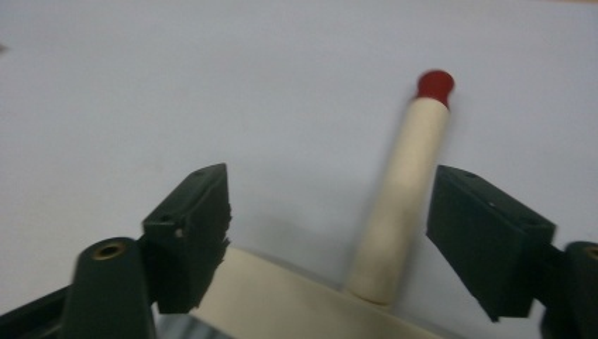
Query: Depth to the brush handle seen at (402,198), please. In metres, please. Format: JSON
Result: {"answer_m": 0.152}
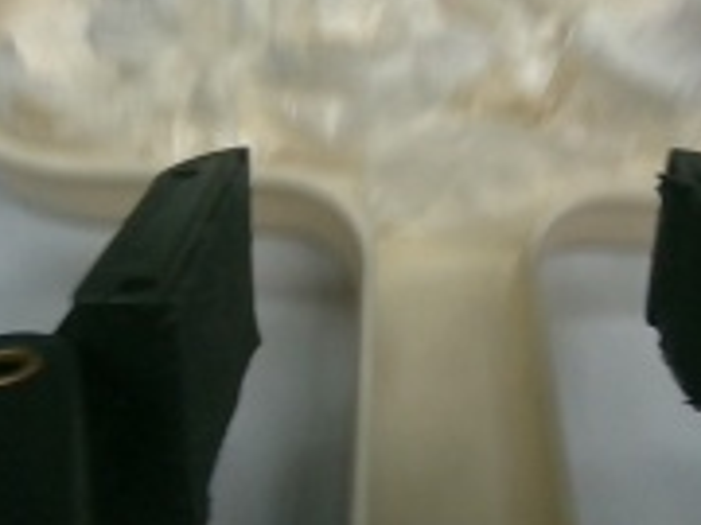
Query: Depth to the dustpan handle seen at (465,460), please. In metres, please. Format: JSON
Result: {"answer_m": 0.126}
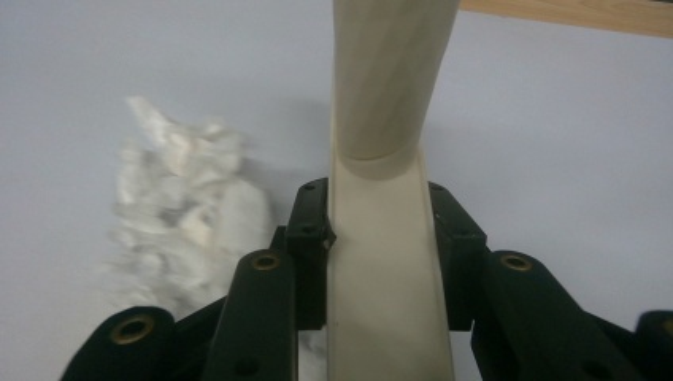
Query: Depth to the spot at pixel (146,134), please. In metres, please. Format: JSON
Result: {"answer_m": 0.212}
